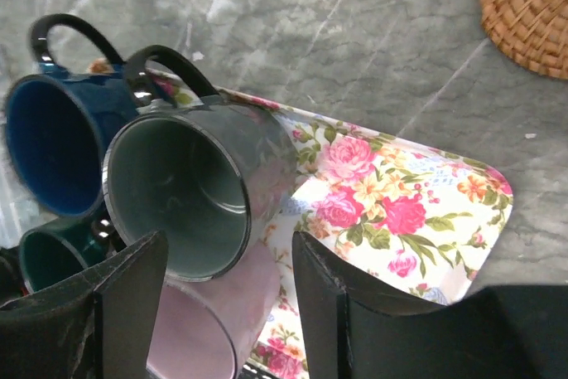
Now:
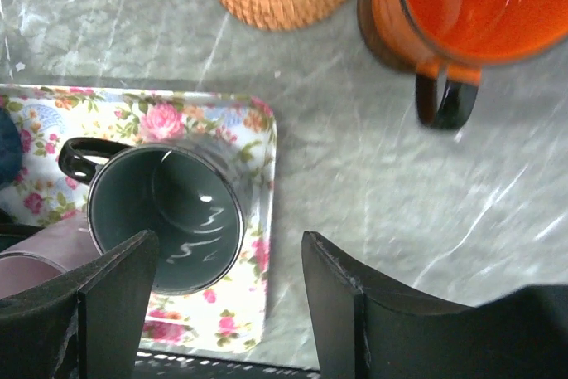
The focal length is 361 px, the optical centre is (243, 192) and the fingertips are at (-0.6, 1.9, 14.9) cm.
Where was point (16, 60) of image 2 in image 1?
[194, 48]
